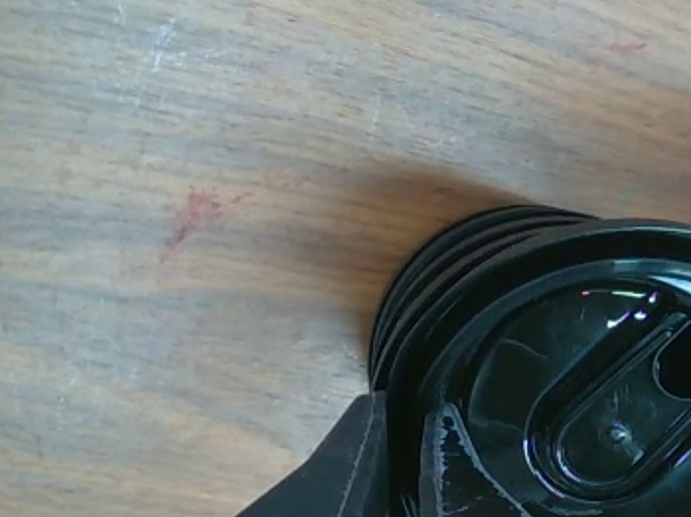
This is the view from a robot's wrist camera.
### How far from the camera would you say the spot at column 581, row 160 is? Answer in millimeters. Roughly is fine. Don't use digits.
Two hundred thirty millimetres

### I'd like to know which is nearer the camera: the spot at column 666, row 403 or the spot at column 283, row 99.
The spot at column 666, row 403

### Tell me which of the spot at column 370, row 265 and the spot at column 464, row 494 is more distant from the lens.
The spot at column 370, row 265

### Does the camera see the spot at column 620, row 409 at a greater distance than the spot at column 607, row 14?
No

